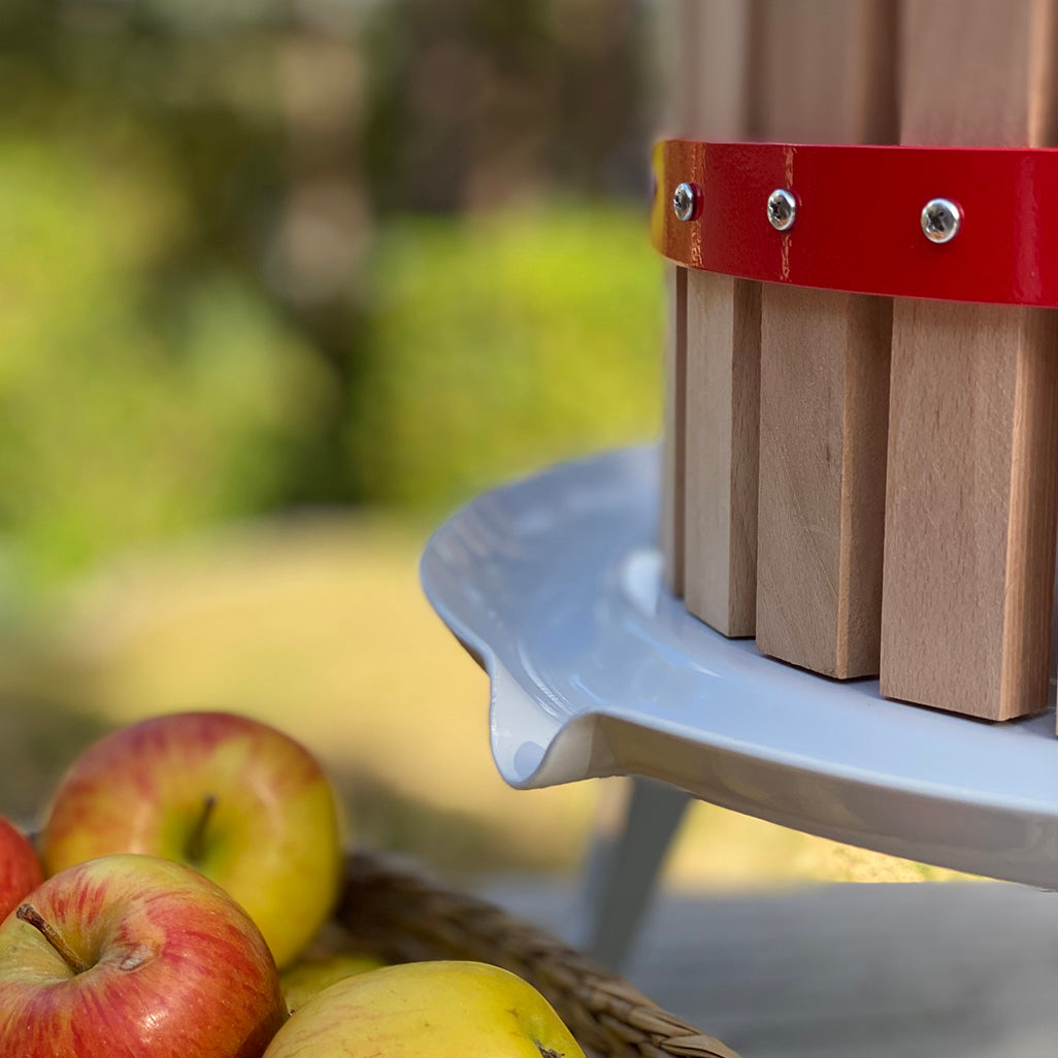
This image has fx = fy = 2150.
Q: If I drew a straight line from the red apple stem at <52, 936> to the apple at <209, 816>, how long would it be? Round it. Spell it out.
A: Four inches.
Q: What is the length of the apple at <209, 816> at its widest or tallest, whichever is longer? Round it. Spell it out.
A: Three inches.
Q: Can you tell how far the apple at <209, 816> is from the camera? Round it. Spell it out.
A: Twenty-three inches.
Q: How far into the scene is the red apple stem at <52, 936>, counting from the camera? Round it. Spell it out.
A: Nineteen inches.
